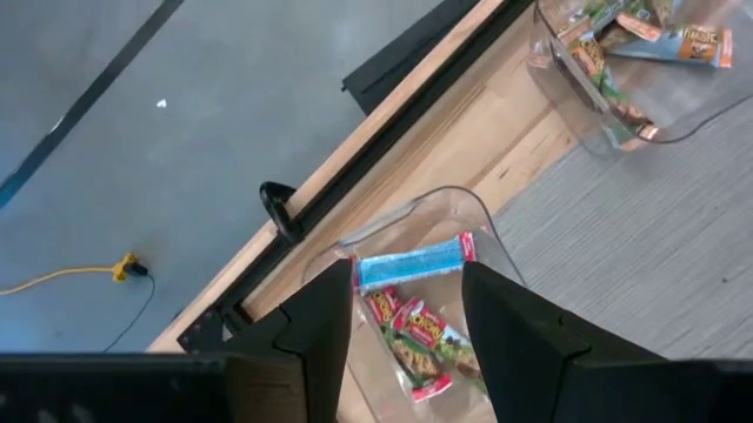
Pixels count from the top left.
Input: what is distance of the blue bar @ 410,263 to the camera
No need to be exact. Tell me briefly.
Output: Around 39 cm.
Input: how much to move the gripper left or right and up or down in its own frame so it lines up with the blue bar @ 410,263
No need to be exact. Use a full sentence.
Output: The gripper should go 2 cm to the right and 12 cm down.
